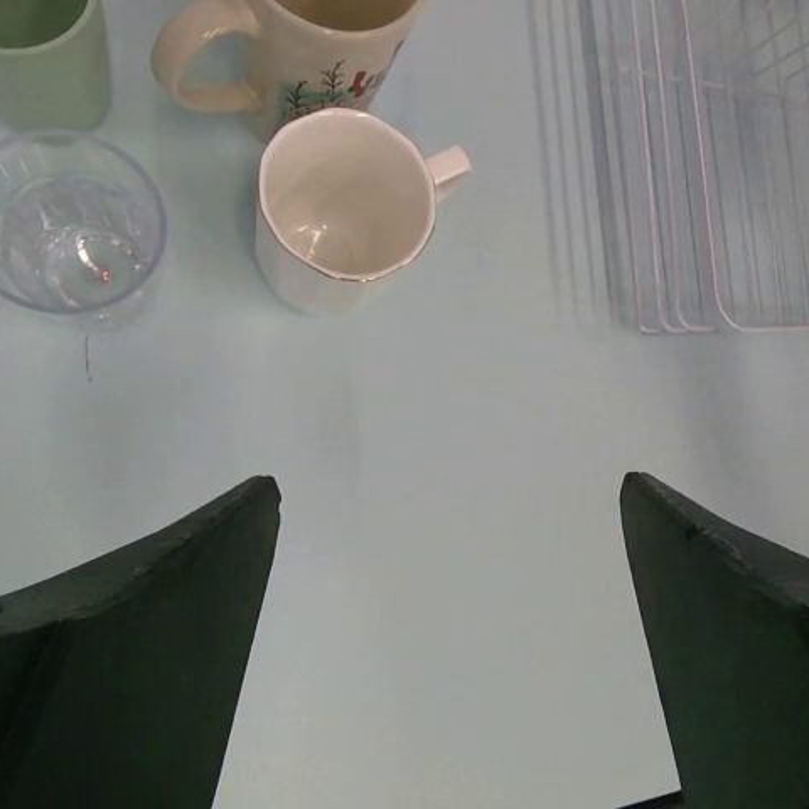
**Panning a tight window horizontally from the white cup at pixel x=344, y=209 toward the pale green cup at pixel x=10, y=56: is that a pan to the left or right?**
Left.

**Would denying that the pale green cup at pixel x=10, y=56 is to the left of the mug be a mistake?**
Yes.

**With a gradient filter shading the upper part of the frame, which of the white cup at pixel x=344, y=209 or the mug receives heavier shading?**
The mug.

